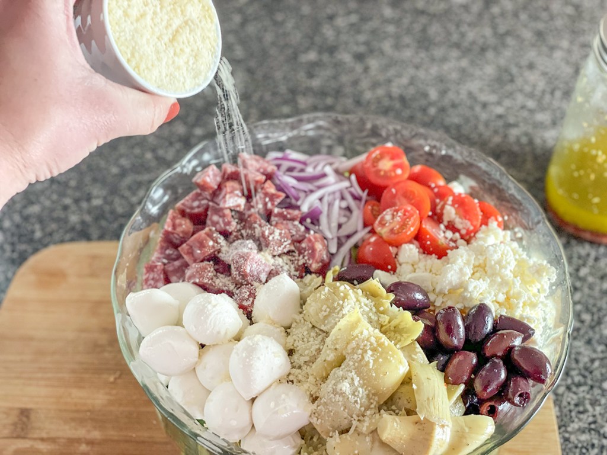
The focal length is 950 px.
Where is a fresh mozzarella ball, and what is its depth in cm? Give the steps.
Location: (257, 364)
Edges: (236, 389), (277, 342)
Apparent size = sqrt((277 - 236)**2 + (389 - 342)**2) = 62 px
Actual size ~ 2.8 cm
Depth = focal length * actual size / apparent size = 950 * 2.8 / 62 = 42.9 cm
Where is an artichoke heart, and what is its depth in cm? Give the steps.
Location: (339, 305)
Edges: (304, 305), (385, 316)
Apparent size = sqrt((385 - 304)**2 + (316 - 305)**2) = 82 px
Actual size ~ 3.8 cm
Depth = focal length * actual size / apparent size = 950 * 3.8 / 82 = 44.0 cm
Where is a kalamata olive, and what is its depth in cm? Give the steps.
Location: (408, 295)
Edges: (386, 287), (429, 303)
Apparent size = sqrt((429 - 386)**2 + (303 - 287)**2) = 46 px
Actual size ~ 2.2 cm
Depth = focal length * actual size / apparent size = 950 * 2.2 / 46 = 45.4 cm
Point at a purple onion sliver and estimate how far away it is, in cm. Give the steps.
Location: (348, 246)
Edges: (331, 265), (369, 226)
Apparent size = sqrt((369 - 331)**2 + (265 - 226)**2) = 54 px
Actual size ~ 3.0 cm
Depth = focal length * actual size / apparent size = 950 * 3.0 / 54 = 52.8 cm
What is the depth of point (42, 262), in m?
0.567
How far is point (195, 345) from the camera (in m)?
0.442
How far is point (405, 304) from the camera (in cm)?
45.0
